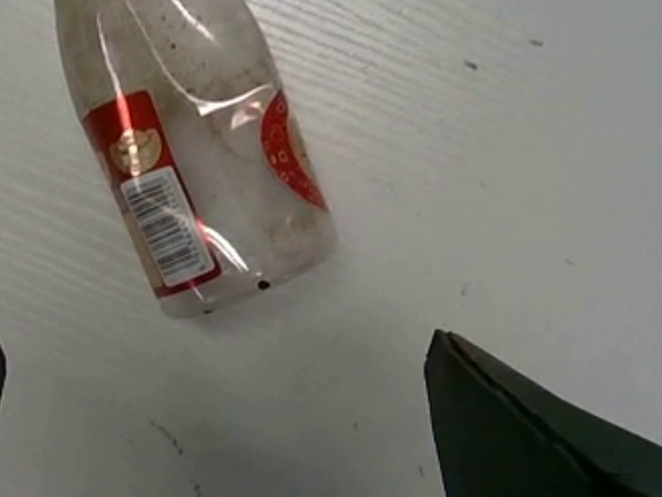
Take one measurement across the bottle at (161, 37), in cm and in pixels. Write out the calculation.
Physical span: about 5.4 cm
Edges: (66, 78), (243, 3)
Span in pixels = sqrt((243 - 66)^2 + (78 - 3)^2) = 192 px
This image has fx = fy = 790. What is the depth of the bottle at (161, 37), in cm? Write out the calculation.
Depth = focal length * physical span / span in pixels = 790 * 5.4 / 192 = 22.2 cm
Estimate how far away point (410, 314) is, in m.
0.268
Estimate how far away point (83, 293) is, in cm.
26.9
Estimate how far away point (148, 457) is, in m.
0.277
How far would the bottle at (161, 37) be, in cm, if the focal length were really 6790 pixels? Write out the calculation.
Depth = focal length * physical span / span in pixels = 6790 * 5.4 / 192 = 191.0 cm
